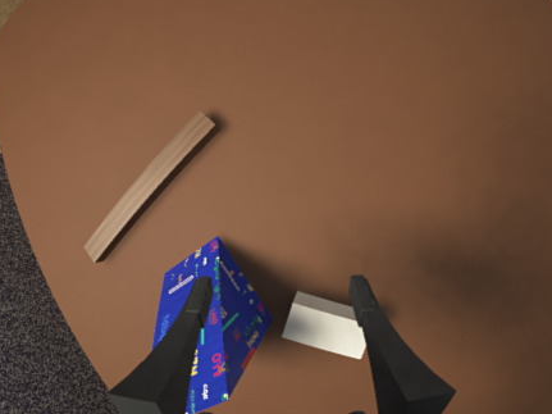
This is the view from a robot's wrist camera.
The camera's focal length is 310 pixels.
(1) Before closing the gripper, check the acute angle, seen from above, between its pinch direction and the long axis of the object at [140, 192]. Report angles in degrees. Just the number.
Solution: 43
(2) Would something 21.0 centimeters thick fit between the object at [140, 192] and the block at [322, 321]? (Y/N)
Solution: N
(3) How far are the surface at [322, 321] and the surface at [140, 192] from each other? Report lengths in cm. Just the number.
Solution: 18.1
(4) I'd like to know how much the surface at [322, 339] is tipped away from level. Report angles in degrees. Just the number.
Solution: 0
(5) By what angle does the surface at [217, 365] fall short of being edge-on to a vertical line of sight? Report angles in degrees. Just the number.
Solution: 33
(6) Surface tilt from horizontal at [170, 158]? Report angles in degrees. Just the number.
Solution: 1
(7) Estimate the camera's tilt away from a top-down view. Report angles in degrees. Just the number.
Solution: 9
